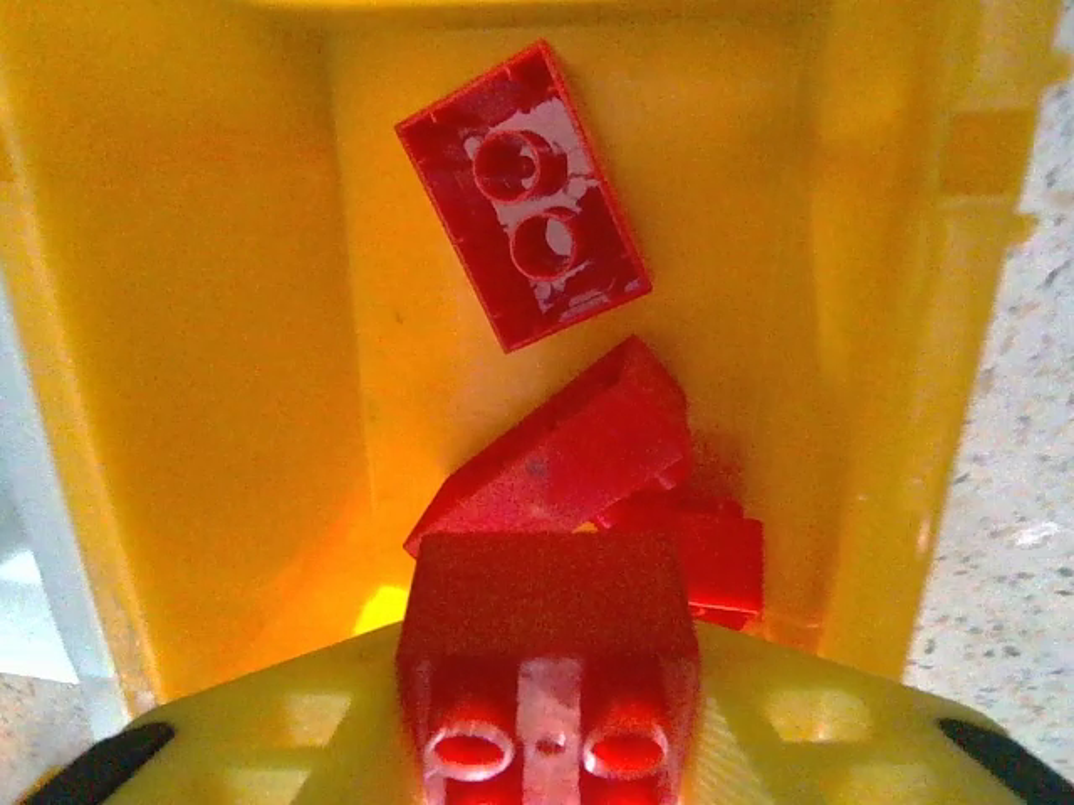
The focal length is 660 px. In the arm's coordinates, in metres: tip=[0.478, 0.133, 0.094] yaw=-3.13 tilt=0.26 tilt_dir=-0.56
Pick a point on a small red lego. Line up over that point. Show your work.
Small red lego: at (609, 436)
Going straight down, the gripper lands at: (549, 653)
Offset right in the picture ≈ 0.002 m
Offset up in the picture ≈ 0.017 m
Picture right, in the arm's axes = (cos(yaw), sin(yaw)) = (cos(-3.13), sin(-3.13)) = (-1.000, -0.012)
Picture up, in the arm's axes = (-sin(yaw), cos(yaw)) = (0.012, -1.000)
Move = offset right × picture right + offset up × picture up = 0.002 × (-1.000, -0.012) + 0.017 × (0.012, -1.000) = (-0.002, -0.017) m
New position = tip + move = (0.478, 0.133) + (-0.002, -0.017) = (0.476, 0.116) m
Distance to move = √((-0.002)² + (-0.017)²) = 0.017 m
Already lined up (within 0.02 m)? 0.017 < 0.02, so yes
